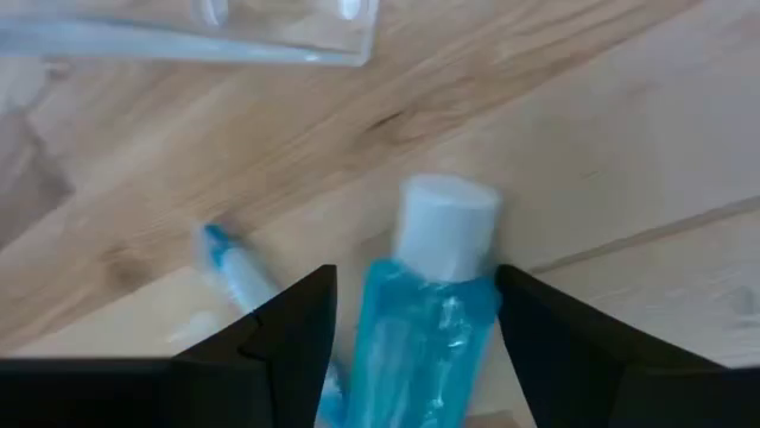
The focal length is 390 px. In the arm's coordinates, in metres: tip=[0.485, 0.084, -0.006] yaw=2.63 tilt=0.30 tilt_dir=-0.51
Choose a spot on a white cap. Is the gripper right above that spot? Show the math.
White cap: at (449, 212)
Where the gripper would land: (417, 280)
Gap right in the picture ≈ 0.008 m
Gap up in the picture ≈ 0.022 m
Picture right, in the arm's axes = (cos(yaw), sin(yaw)) = (cos(2.63), sin(2.63)) = (-0.872, 0.490)
Picture up, in the arm's axes = (-sin(yaw), cos(yaw)) = (-0.490, -0.872)
Move = gap right × picture right + gap up × picture up = 0.008 × (-0.872, 0.490) + 0.022 × (-0.490, -0.872) = (-0.018, -0.015) m
Target = tip + move = (0.485, 0.084) + (-0.018, -0.015) = (0.467, 0.069) m
Distance to move = √((-0.018)² + (-0.015)²) = 0.023 m
Lined up (within 0.02 m)? 0.023 ≥ 0.02, so no
